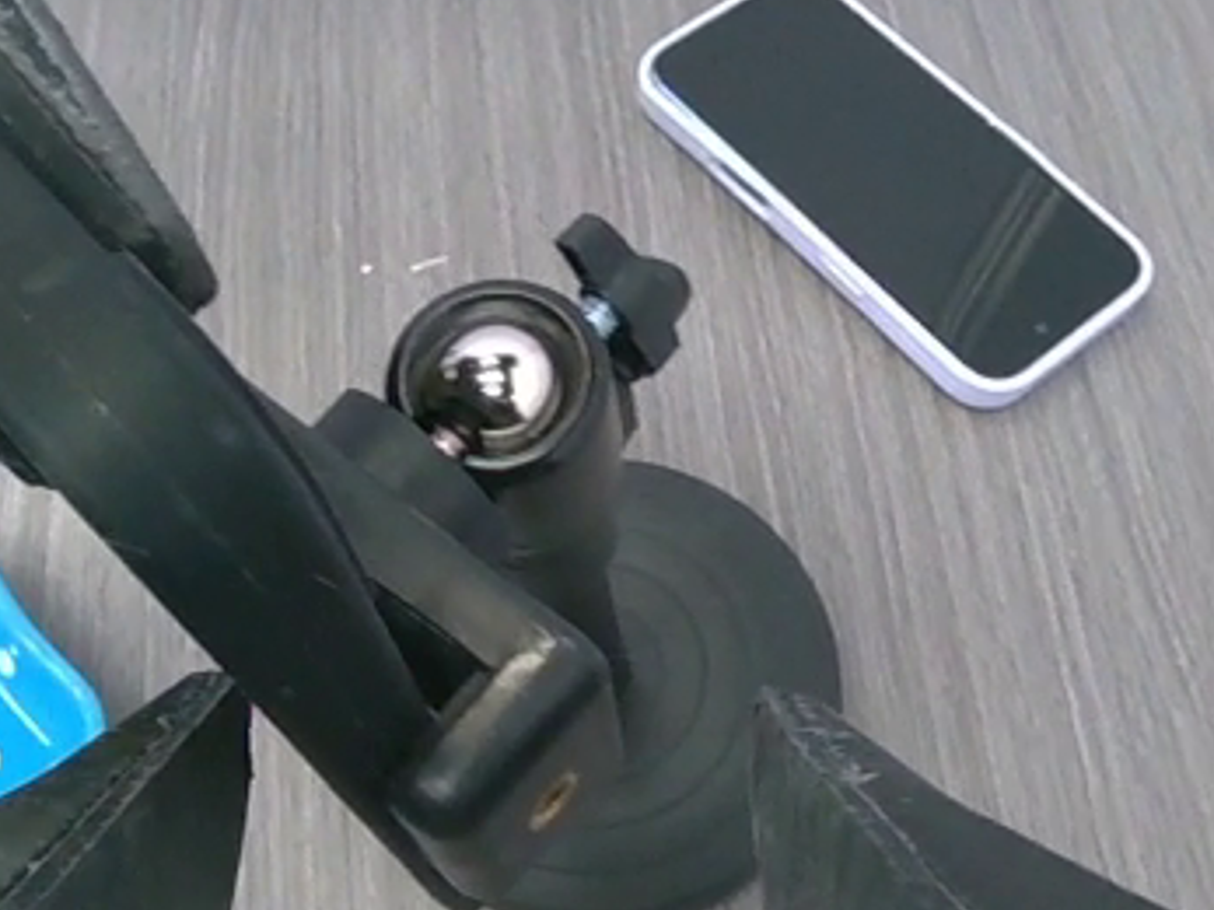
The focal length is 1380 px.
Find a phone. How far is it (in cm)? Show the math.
Location: (869, 159)
Edges: (713, 10), (1079, 351)
Span in pixels = √((1079 - 713)² + (351 - 10)²) = 500 px
Actual span ≈ 15.2 cm
Depth = focal length · actual span / span in pixels = 1380 · 15.2 / 500 = 42.0 cm
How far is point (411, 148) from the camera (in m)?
0.407
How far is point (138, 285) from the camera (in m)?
0.089
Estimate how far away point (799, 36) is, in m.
0.415
